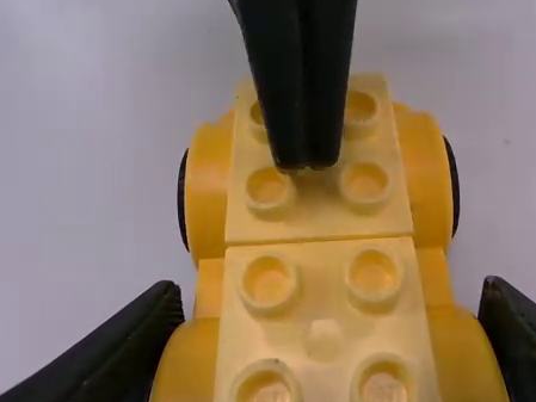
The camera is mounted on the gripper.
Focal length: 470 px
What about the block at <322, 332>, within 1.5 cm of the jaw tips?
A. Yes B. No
B
